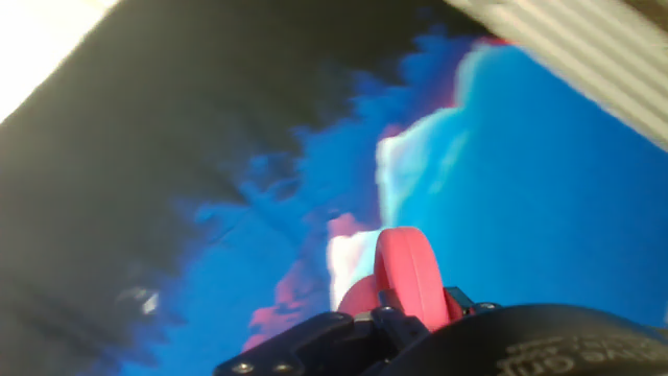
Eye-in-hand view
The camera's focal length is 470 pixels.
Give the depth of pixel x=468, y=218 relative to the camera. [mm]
616 millimetres
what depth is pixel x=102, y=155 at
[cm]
51.8 centimetres
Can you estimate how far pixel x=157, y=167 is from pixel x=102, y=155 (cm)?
5.7 centimetres
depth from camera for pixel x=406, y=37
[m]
0.673 metres
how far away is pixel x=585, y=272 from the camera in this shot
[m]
0.640 metres
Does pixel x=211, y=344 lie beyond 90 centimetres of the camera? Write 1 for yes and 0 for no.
0
